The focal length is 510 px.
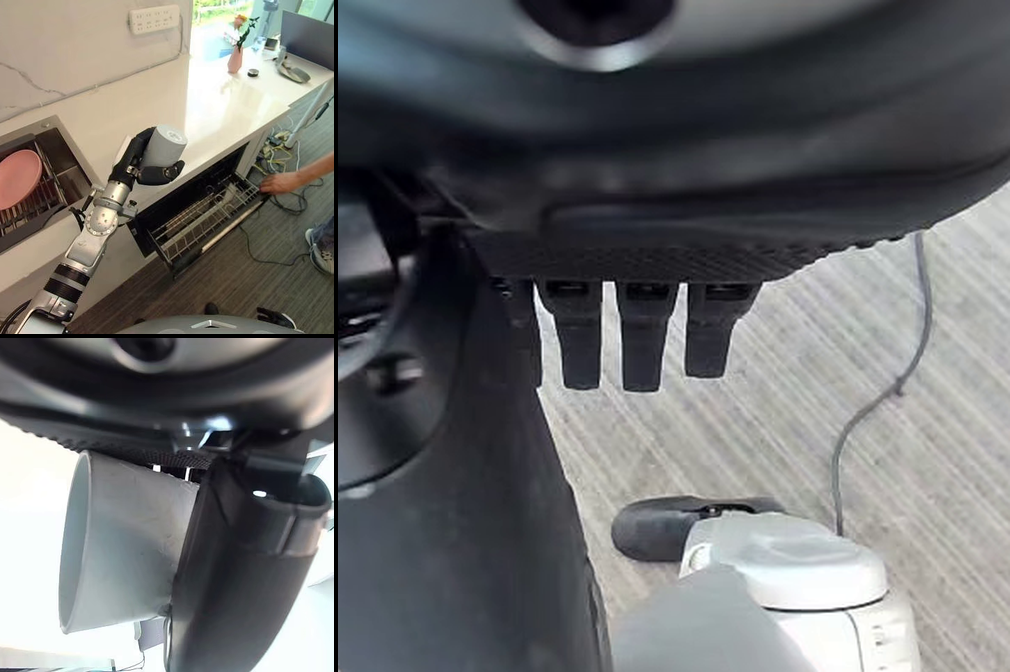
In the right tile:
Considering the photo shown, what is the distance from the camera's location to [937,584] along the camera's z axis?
0.584m

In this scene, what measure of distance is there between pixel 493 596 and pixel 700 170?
0.061 metres

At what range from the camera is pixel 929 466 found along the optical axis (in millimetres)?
605

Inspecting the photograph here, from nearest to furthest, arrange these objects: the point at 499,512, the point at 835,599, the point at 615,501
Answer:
1. the point at 499,512
2. the point at 835,599
3. the point at 615,501

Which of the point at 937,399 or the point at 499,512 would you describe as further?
the point at 937,399

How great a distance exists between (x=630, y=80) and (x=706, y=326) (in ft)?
0.348

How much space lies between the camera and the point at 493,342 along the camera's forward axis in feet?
0.214

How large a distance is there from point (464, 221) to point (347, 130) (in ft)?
0.059

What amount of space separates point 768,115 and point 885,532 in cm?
63.5

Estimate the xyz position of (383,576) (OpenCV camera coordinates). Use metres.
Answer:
(-0.035, 0.029, 0.056)

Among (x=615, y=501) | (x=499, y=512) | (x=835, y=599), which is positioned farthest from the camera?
(x=615, y=501)

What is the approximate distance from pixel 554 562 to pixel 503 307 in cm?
4.2

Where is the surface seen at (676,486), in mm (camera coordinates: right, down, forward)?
(1, 181, 613)

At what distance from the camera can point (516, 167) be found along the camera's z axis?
49mm

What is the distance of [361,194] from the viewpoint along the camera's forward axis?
0.049 m

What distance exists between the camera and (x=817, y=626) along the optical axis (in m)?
0.258

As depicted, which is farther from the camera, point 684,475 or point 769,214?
point 684,475

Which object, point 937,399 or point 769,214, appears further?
point 937,399

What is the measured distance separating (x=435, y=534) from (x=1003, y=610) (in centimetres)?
68.9

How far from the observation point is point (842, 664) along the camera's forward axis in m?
0.253

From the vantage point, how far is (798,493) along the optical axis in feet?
2.002

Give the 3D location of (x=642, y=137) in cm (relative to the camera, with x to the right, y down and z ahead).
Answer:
(-0.3, -1.8, 4.8)

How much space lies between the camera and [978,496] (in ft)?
1.963
